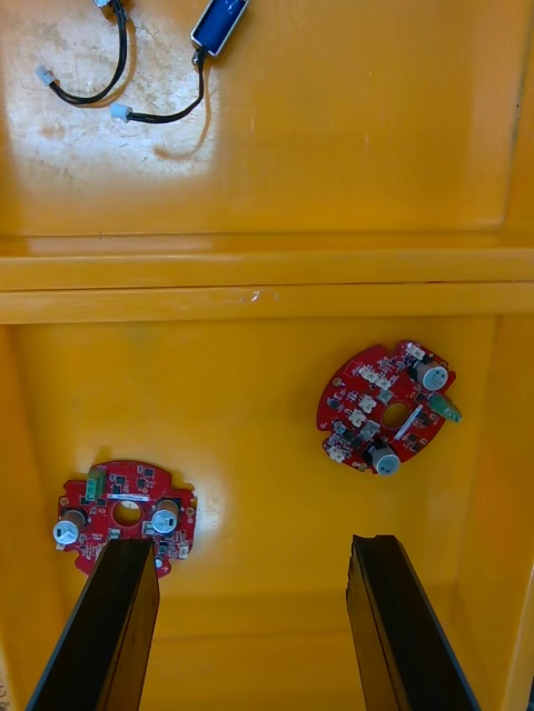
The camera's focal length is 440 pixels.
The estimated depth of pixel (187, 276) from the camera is 194 mm.
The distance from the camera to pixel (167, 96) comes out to 229 mm.
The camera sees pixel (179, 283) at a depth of 195 mm.
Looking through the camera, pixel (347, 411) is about 271 mm away.
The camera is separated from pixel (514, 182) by 245 mm.
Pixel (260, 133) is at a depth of 236 mm.
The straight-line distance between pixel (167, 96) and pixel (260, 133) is 53 mm.
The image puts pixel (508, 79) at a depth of 233 mm.
